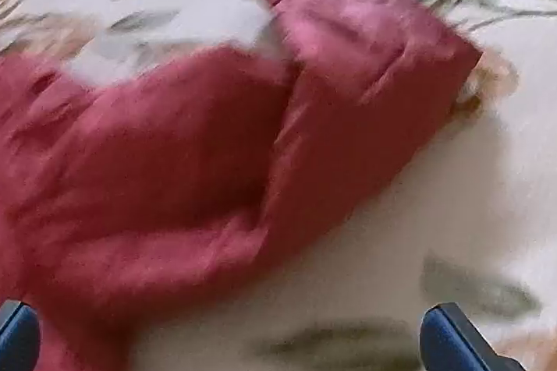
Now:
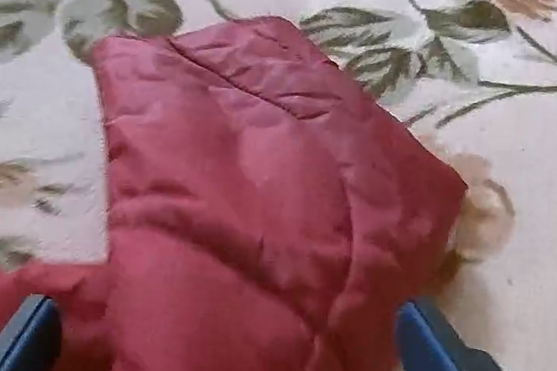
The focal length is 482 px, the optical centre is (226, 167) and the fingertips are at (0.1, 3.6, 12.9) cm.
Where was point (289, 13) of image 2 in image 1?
out of view
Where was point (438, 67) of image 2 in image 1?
out of view
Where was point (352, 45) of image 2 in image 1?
out of view
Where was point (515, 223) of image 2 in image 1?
[518, 83]
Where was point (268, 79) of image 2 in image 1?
out of view
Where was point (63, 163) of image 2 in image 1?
[223, 40]
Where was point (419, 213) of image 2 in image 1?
[445, 47]
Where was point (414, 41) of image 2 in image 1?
out of view
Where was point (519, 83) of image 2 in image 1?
[526, 9]
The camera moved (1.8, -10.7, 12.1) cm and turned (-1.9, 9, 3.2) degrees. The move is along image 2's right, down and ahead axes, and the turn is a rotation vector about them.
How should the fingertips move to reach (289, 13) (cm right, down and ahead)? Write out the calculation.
In image 1: out of view, so can't triangulate
Depth ≈ 29.5 cm
Right of the camera ≈ 4.0 cm
Down from the camera ≈ -9.8 cm
Offset = (right, down, depth) - fingertips = (4.0, -9.8, 29.5) - (0.1, 3.6, 12.9) = (3.9, -13.4, 16.6) cm
Is that point where the fingertips would close? no
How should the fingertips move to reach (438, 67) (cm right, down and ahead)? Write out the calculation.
In image 1: out of view, so can't triangulate
Depth ≈ 25.7 cm
Right of the camera ≈ 12.3 cm
Down from the camera ≈ -5.8 cm
Offset = (right, down, depth) - fingertips = (12.3, -5.8, 25.7) - (0.1, 3.6, 12.9) = (12.2, -9.4, 12.8) cm
Is that point where the fingertips would close? no
